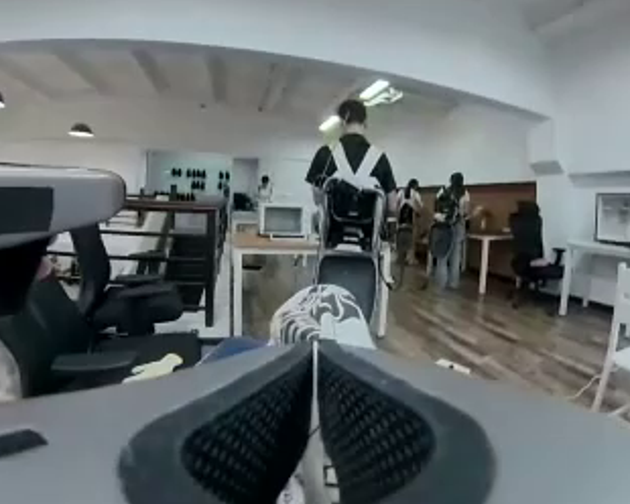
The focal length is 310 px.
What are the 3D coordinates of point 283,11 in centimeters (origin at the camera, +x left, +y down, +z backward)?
(23.9, -167.9, -173.3)

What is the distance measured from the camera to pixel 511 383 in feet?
5.48

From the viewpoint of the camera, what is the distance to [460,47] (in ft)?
7.08

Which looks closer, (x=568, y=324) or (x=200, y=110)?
(x=568, y=324)

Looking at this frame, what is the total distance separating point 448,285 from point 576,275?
4.979ft

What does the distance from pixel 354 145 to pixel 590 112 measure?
9.287 ft

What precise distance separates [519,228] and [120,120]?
6.17m

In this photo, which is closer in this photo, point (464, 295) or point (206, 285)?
point (206, 285)

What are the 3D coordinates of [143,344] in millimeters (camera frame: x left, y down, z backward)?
(642, 367, -1091)

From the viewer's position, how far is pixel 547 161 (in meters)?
2.76

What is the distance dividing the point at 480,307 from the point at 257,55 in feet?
10.15

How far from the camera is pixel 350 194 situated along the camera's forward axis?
1.44 meters

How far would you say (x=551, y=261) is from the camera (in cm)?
297.3

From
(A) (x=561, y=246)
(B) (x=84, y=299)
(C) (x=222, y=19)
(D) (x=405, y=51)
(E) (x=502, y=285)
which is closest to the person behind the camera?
(B) (x=84, y=299)

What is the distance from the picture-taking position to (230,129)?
187.09 inches

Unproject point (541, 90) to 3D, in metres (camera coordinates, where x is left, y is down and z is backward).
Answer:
(-2.456, -1.631, -2.503)

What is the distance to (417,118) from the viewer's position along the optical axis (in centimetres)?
503.6

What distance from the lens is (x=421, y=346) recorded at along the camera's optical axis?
223.4 centimetres

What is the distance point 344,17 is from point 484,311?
2955 millimetres

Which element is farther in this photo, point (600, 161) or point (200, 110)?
point (200, 110)

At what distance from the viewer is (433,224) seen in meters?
3.63

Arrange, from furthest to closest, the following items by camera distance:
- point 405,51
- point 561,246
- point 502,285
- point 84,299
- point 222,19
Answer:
point 502,285
point 561,246
point 405,51
point 222,19
point 84,299

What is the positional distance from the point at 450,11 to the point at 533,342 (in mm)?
2934
